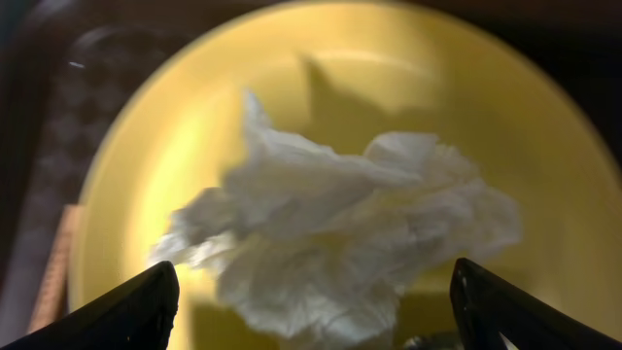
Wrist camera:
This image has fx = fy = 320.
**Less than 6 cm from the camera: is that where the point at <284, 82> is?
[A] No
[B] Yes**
[A]

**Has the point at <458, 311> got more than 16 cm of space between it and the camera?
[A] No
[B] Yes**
[A]

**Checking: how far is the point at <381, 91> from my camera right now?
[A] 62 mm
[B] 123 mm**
[B]

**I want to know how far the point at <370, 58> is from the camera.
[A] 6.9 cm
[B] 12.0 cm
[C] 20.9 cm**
[B]

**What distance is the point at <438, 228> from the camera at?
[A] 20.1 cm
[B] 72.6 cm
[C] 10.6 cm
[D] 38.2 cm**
[C]

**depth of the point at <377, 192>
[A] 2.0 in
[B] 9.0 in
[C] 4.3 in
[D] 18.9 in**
[C]

